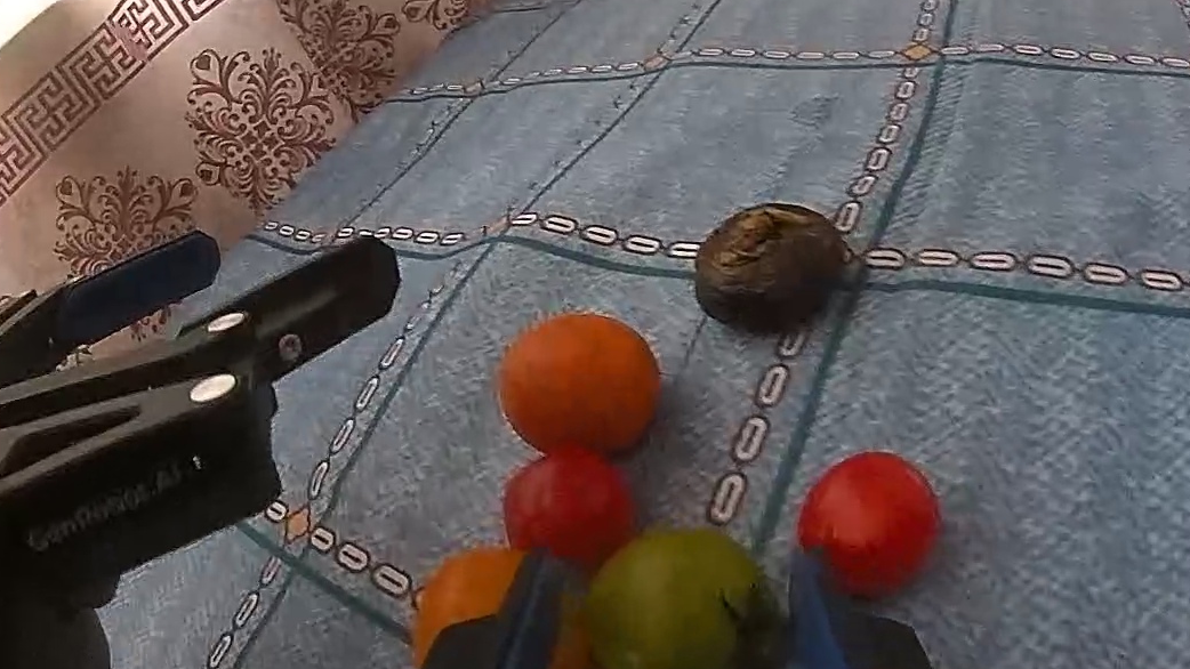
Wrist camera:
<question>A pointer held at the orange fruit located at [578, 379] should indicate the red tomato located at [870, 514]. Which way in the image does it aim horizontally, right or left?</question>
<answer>right</answer>
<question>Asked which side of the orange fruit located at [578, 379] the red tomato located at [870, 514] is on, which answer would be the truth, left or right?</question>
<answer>right</answer>
